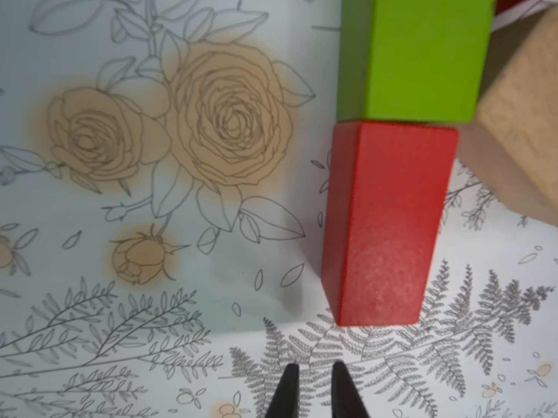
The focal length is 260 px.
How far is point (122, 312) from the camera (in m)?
0.100
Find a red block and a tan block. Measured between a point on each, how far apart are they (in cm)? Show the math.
Red block: at (390, 160), depth ≈ 6.7 cm
Tan block: at (551, 144), depth ≈ 7.2 cm
Offset across the image ≈ 4.7 cm
Depth offset = 7.2 - 6.7 = 0.5 cm
Straight-line distance = sqrt(offset across the image^2 + depth offset^2) = sqrt(4.7^2 + 0.5^2) = 4.7 cm
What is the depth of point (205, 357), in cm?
11.2
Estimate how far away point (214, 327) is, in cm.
10.8
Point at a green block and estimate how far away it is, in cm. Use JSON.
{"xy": [413, 45], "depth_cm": 5.9}
